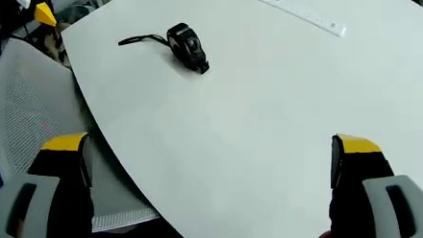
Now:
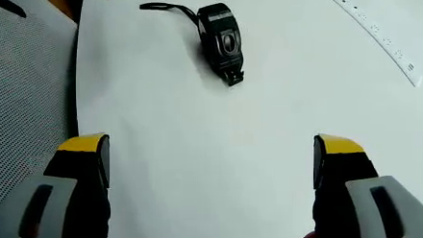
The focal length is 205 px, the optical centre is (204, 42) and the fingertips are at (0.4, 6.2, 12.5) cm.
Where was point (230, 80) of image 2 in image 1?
[201, 70]
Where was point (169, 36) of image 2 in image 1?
[149, 57]
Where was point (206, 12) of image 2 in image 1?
[173, 31]
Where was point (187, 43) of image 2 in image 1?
[164, 57]
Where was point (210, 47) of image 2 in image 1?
[181, 52]
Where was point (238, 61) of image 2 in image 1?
[202, 56]
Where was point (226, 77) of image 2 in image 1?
[197, 68]
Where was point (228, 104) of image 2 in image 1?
[203, 86]
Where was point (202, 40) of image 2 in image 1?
[174, 52]
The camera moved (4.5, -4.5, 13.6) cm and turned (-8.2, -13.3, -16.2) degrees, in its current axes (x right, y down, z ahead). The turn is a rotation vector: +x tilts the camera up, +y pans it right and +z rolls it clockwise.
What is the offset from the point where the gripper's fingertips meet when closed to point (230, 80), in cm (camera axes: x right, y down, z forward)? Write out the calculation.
Same point in image 1: (201, 70)
Lens distortion: small
Without the rotation = (201, 70) rotated by (8.2, 13.3, 16.2) degrees = (245, 46)
Disparity in y = 46 − 80 = -34 px
Pixels from centre = 46 − 42 = 4 px
Depth = (focal length × move down − pixels from centre × move ahead) ÷ disparity = (205 × (-4.5) − 4 × 13.6) ÷ (-34) = (-922.5 − 54.4) ÷ (-34) = -976.9 ÷ (-34) = 28.7 cm
Right of the camera ≈ 3.6 cm
Down from the camera ≈ 5.5 cm
From the fingertips = (right, down, depth) − fingertips = (3.6, 5.5, 28.7) − (0.4, 6.2, 12.5) = (3.2, -0.7, 16.2) cm
Would the fingertips close on that exact spot? no
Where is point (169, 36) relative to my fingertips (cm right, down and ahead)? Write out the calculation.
Same point in image 1: (149, 57)
Lens distortion: too large to triangulate
Depth ≈ 35.9 cm
Right of the camera ≈ -6.2 cm
Down from the camera ≈ -0.9 cm
From the fingertips = (right, down, depth) − fingertips = (-6.2, -0.9, 35.9) − (0.4, 6.2, 12.5) = (-6.6, -7.1, 23.4) cm
Would the fingertips close on that exact spot? no
